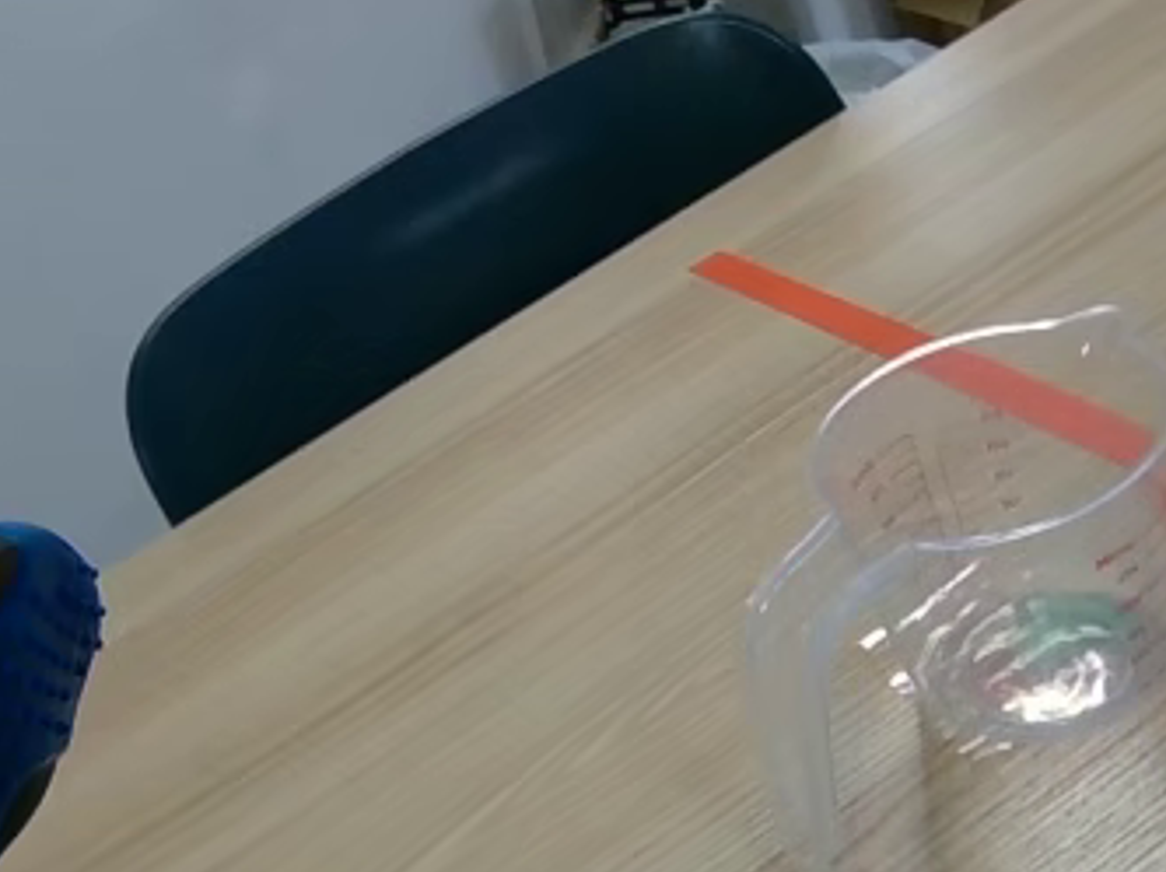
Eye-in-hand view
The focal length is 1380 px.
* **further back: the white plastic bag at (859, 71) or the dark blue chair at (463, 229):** the white plastic bag
